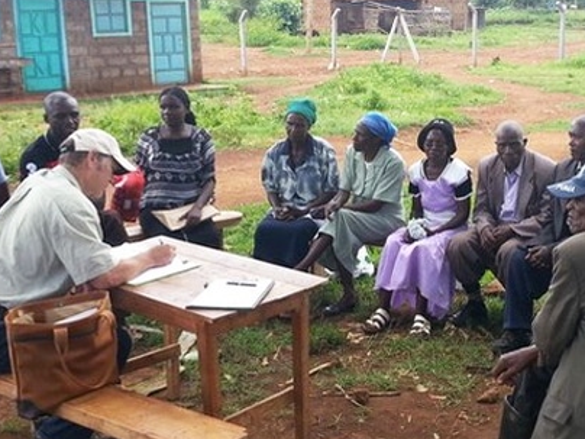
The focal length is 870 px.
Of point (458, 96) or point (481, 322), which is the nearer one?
point (481, 322)

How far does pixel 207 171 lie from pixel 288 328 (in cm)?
134

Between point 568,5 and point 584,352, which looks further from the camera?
point 568,5

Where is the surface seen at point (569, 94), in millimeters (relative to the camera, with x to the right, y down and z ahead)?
(5434, -2438, 16571)

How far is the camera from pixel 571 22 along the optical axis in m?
40.8

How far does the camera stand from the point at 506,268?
5059 millimetres

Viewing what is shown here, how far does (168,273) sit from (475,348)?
2.05 metres

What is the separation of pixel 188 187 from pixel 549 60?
20915 millimetres

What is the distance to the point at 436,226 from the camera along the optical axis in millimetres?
5695

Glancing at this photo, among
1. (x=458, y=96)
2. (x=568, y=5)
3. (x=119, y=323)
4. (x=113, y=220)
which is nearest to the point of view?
(x=119, y=323)

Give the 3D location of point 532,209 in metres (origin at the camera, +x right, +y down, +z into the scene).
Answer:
(1.48, -0.06, 5.29)

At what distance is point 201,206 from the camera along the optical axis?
6.16 m

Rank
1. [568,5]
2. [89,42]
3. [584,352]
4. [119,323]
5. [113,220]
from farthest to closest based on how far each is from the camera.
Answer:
[568,5] → [89,42] → [113,220] → [119,323] → [584,352]

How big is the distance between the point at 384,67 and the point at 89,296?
15.9 metres

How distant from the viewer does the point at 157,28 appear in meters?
20.5

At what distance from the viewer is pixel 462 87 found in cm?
1723

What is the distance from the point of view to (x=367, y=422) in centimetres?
450

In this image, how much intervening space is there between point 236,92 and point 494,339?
14.2 m

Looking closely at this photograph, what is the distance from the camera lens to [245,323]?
3785 millimetres

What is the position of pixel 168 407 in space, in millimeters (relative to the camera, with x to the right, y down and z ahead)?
(-475, 730, 3518)

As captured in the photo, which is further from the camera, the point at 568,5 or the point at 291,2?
the point at 568,5

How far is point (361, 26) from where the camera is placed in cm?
3660

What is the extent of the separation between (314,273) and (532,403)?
8.90 ft
